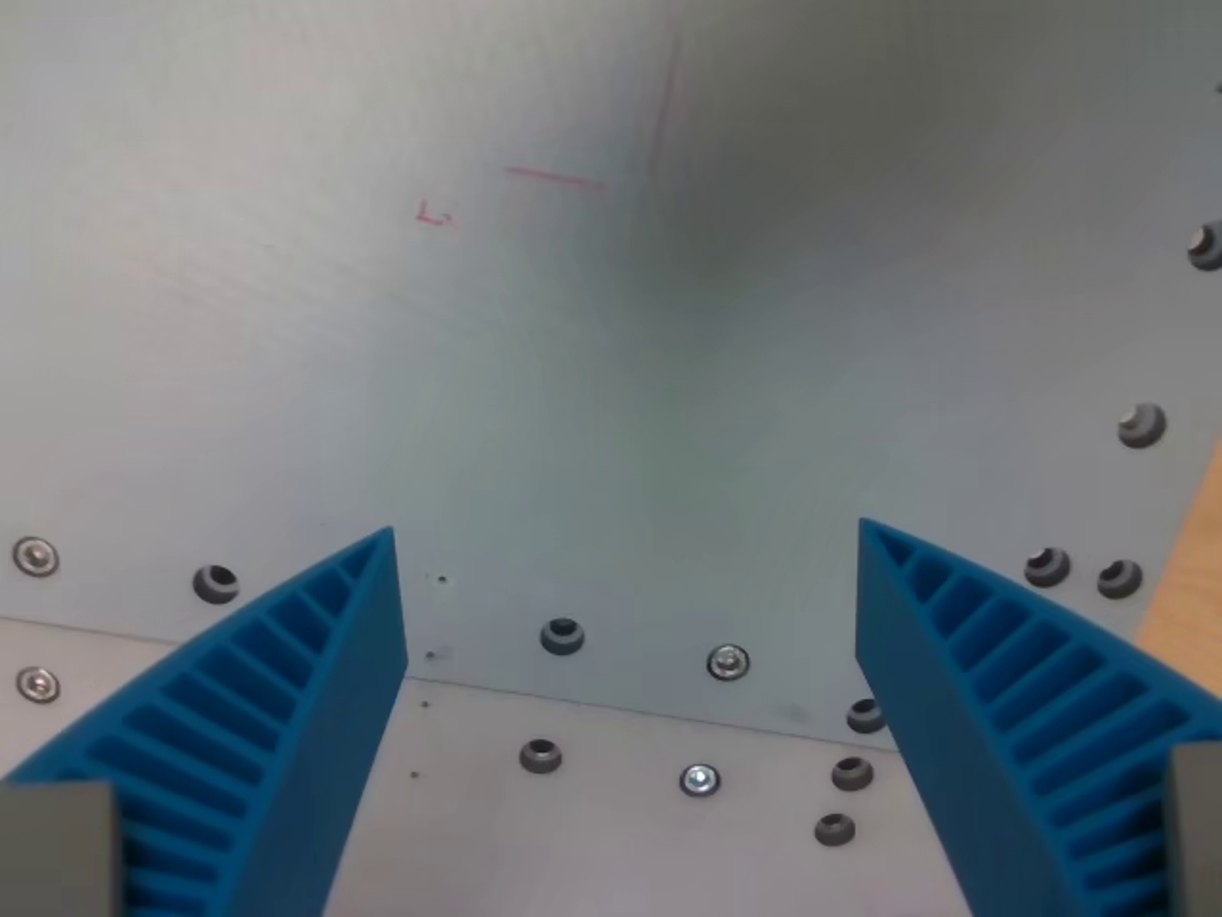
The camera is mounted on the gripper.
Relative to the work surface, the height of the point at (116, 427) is 0.0 in.
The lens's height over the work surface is 16.4 in.
